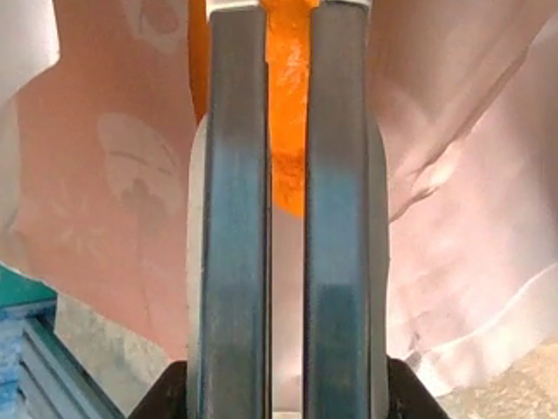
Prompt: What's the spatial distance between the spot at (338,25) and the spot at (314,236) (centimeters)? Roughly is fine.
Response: Looks like 3 centimeters.

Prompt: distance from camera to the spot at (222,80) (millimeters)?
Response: Maybe 83 millimeters.

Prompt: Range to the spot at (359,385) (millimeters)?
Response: Roughly 74 millimeters.

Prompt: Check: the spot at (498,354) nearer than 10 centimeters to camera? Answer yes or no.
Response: no

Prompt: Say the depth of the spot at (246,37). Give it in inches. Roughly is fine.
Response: About 3 inches from the camera.

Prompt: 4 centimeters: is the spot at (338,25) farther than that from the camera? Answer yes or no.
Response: yes

